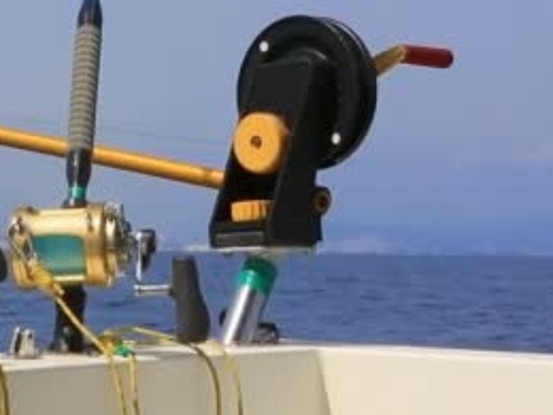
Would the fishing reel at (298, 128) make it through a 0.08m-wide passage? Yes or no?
no
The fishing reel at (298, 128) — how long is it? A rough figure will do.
0.3m
